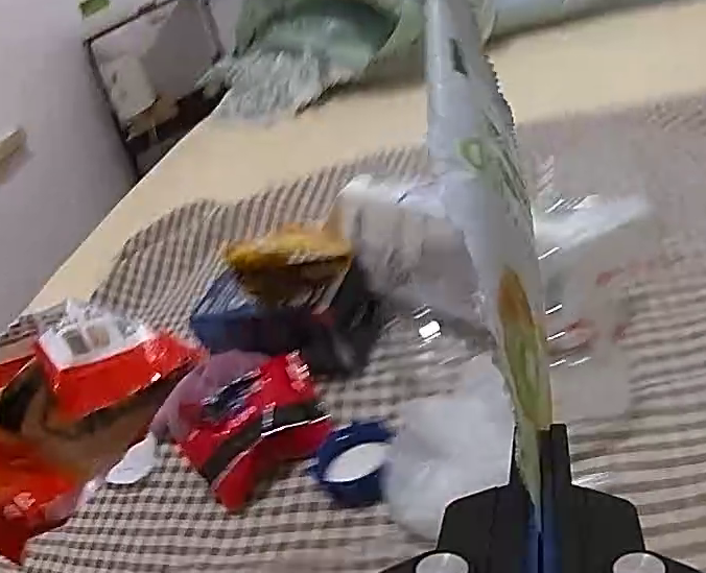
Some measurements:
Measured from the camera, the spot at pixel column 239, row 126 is 1263 mm away.
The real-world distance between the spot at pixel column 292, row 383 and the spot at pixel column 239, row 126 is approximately 940 mm.
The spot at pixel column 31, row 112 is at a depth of 1649 mm.
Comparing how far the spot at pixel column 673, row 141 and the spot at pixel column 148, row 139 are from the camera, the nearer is the spot at pixel column 673, row 141.
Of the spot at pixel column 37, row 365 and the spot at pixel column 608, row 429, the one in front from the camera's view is the spot at pixel column 37, row 365.
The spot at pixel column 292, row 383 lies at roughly 426 mm from the camera.
